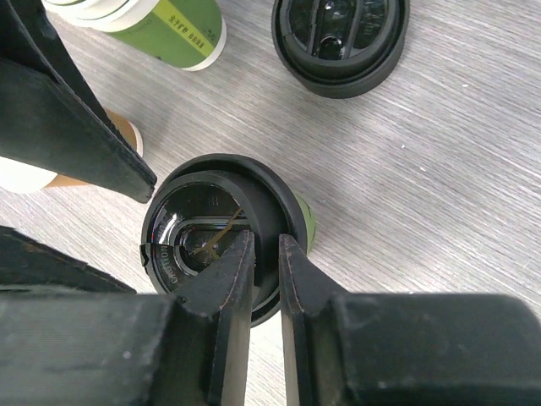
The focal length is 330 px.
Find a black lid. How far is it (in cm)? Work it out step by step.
Position in the image: (341, 46)
Endpoints: (276, 49), (401, 49)
Size in the image = 401 − 276 = 125 px
True size ≈ 8.3 cm
Depth = focal length × true size / size in the image = 330 × 8.3 / 125 = 21.9 cm
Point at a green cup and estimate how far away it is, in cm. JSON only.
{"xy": [179, 31], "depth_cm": 23.0}
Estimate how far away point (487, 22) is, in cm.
22.7
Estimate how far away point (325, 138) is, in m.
0.26
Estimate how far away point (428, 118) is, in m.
0.24
